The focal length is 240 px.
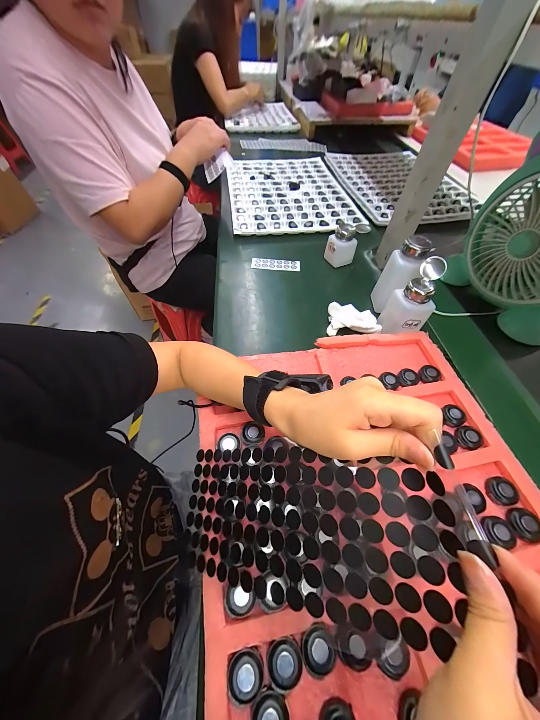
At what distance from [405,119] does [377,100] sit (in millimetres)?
149

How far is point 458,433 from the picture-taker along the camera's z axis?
1.048 ft

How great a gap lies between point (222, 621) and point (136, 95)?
110.5 centimetres

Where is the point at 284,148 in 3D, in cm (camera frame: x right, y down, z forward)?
(6.8, -98.2, 111.7)

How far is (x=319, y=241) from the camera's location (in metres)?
0.622

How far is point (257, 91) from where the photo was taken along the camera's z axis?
1.182 meters

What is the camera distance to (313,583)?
0.167 meters

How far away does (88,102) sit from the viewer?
48.3 centimetres

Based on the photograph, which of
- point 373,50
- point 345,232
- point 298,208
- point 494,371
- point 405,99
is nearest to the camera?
point 494,371

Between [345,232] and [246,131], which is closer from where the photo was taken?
[345,232]

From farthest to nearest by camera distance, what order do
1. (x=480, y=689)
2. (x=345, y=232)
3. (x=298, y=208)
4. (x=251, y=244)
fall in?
(x=298, y=208) > (x=251, y=244) > (x=345, y=232) > (x=480, y=689)

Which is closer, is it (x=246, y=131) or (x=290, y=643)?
(x=290, y=643)

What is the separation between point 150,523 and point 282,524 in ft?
0.624

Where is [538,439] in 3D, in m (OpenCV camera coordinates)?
(0.416, 0.124, 0.373)

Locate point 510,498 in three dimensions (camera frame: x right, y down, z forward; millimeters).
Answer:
(274, 157, 274)

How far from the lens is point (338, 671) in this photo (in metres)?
0.207

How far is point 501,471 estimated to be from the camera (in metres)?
0.293

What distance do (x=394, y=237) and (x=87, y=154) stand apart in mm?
640

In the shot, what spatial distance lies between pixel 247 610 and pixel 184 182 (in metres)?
0.807

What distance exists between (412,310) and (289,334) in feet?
0.647

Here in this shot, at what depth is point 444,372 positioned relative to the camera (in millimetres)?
365

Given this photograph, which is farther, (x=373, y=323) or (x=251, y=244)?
(x=251, y=244)

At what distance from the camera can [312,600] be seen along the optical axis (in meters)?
0.165
